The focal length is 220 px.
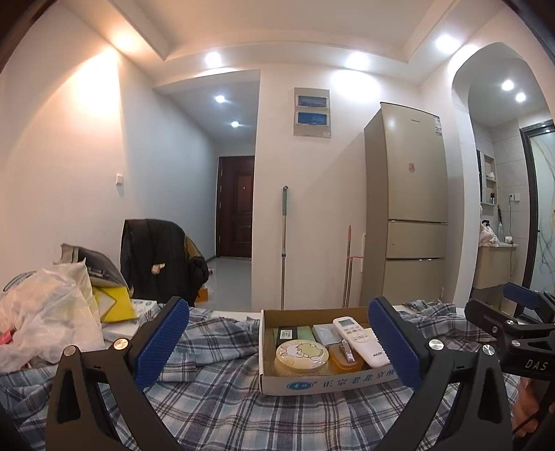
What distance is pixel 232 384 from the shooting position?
220 millimetres

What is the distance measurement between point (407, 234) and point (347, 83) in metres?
1.49

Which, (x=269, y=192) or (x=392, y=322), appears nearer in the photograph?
(x=392, y=322)

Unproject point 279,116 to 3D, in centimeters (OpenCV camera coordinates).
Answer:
(1.4, -95.3, 172.2)

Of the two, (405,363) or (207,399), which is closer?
(405,363)

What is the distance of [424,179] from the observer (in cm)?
117.7

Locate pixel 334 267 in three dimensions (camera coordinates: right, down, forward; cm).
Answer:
(46.8, 34.3, 172.2)

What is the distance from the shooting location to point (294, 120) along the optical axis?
1.71 meters

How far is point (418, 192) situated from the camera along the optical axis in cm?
118.7

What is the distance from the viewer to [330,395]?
0.671ft

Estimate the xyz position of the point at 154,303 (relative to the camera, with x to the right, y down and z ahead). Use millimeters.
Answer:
(-284, 175, 415)

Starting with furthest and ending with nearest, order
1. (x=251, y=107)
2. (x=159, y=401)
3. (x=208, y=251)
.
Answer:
(x=208, y=251), (x=251, y=107), (x=159, y=401)

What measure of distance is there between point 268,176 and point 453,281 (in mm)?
1785

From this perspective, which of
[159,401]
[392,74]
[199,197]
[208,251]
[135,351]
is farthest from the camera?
[208,251]

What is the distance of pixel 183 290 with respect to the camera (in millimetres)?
1323

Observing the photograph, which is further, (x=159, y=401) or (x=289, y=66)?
(x=289, y=66)

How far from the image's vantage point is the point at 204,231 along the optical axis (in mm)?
3828

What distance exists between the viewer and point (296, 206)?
68.44 inches

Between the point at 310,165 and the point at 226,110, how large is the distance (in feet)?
6.20

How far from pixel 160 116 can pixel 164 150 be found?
0.45 metres

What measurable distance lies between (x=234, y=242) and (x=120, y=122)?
10.815ft

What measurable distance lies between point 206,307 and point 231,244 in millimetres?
2446

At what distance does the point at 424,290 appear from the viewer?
1.21 metres
